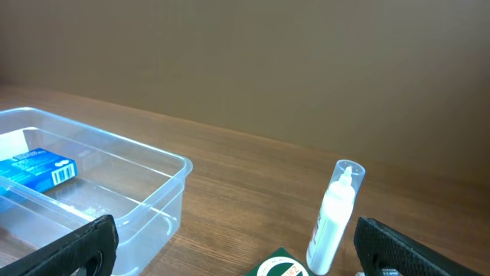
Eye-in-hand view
As seen in the frame, on which horizontal side of the fingertips is the container at pixel 128,184? Return JSON.
Answer:
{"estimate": "left"}
If the green box at pixel 281,264 were picked up and set down at the container at pixel 128,184, which way would it have moved across the image: left or right? Return JSON.
Answer:
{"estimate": "left"}
Taking the container at pixel 128,184 as the starting point, is the green box at pixel 281,264 up or down in the frame? Return JSON.
Answer:
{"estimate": "down"}
